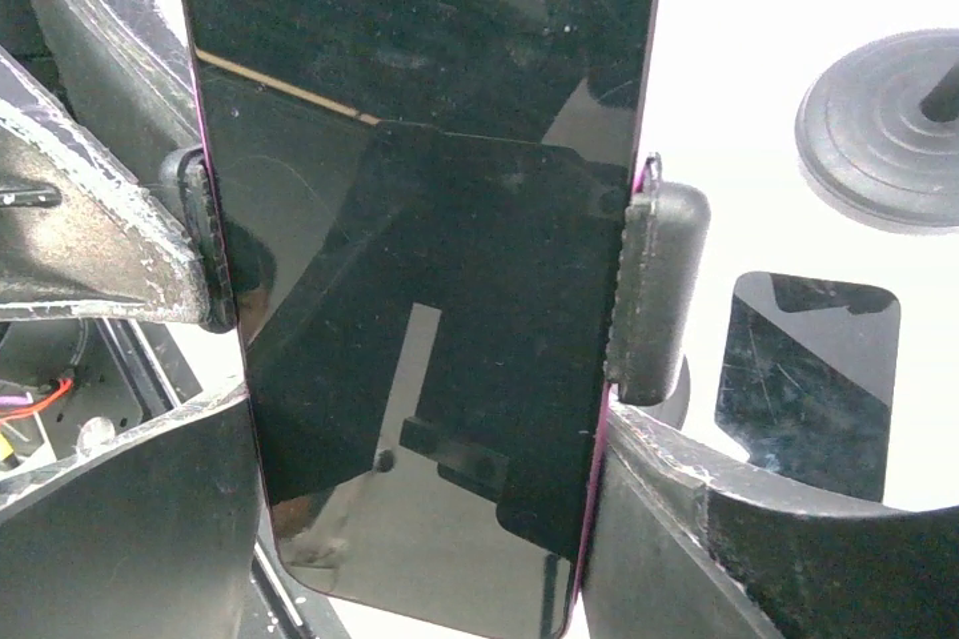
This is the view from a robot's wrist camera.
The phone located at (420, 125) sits 3.3 in from the gripper's fingertips.
